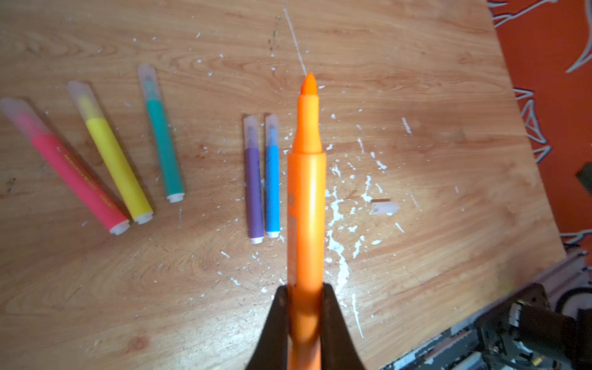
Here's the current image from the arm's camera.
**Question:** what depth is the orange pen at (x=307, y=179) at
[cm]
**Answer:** 7.6 cm

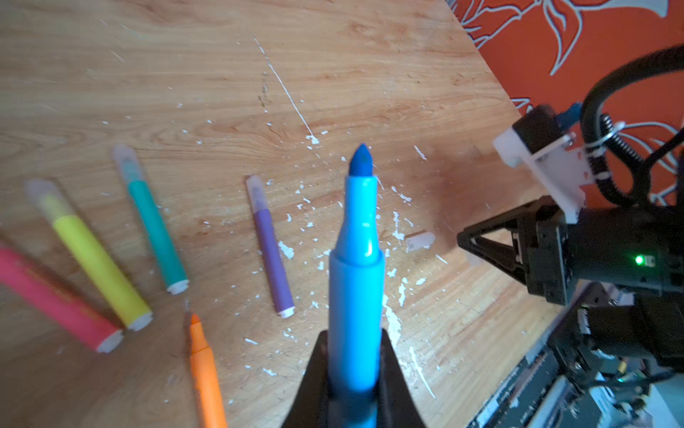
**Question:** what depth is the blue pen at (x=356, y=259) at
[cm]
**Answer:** 5.9 cm

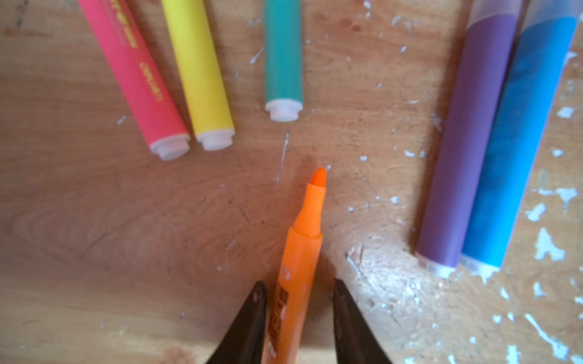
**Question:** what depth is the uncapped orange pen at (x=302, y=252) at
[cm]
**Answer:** 8.2 cm

